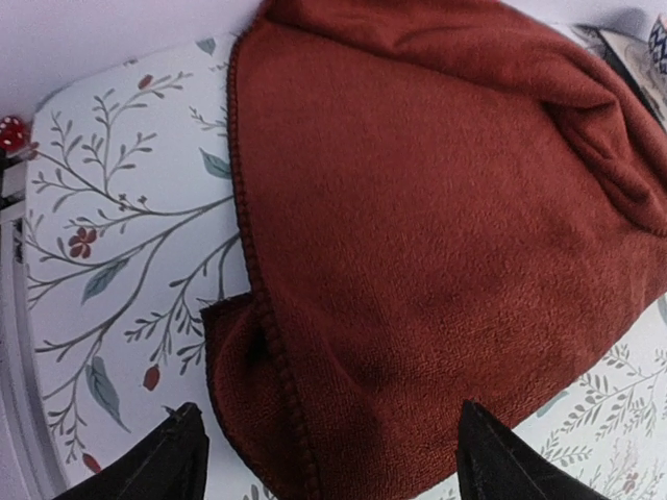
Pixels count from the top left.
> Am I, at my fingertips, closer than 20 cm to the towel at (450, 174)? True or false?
True.
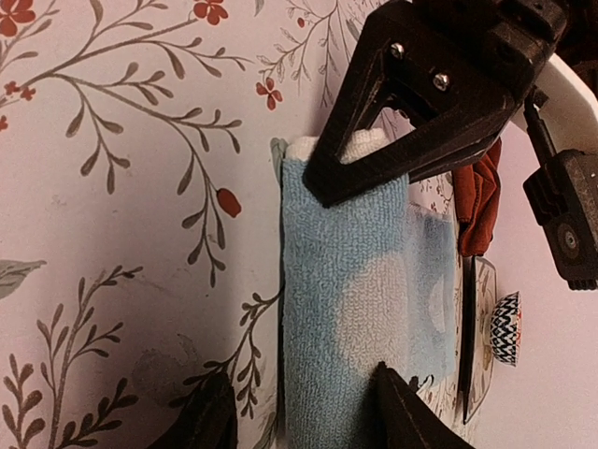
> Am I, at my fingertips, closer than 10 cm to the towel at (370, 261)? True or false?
True.
